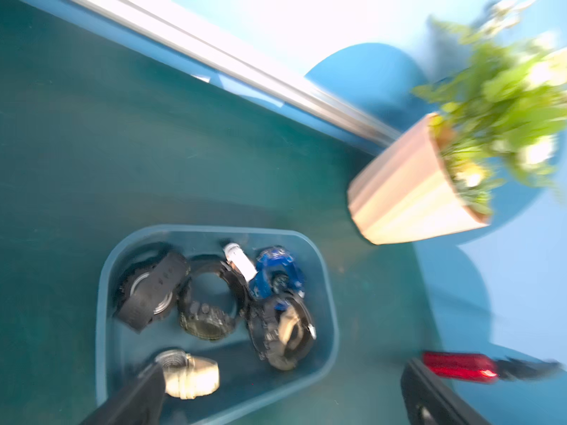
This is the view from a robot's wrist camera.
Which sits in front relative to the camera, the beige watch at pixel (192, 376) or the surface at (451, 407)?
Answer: Of the two, the beige watch at pixel (192, 376) and the surface at (451, 407), the one nearest the camera is the surface at (451, 407).
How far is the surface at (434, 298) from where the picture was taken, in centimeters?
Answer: The estimated depth of the surface at (434, 298) from the camera is 56.9 cm.
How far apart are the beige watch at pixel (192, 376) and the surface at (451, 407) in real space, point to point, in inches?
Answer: Measured in 3D, the distance from the beige watch at pixel (192, 376) to the surface at (451, 407) is 7.7 in.
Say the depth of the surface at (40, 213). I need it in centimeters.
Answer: The estimated depth of the surface at (40, 213) from the camera is 22.0 cm.
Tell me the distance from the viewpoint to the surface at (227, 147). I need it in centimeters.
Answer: The surface at (227, 147) appears at a camera distance of 36.4 cm.
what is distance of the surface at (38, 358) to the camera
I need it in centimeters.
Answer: From the lens, the surface at (38, 358) is about 18.8 cm away.
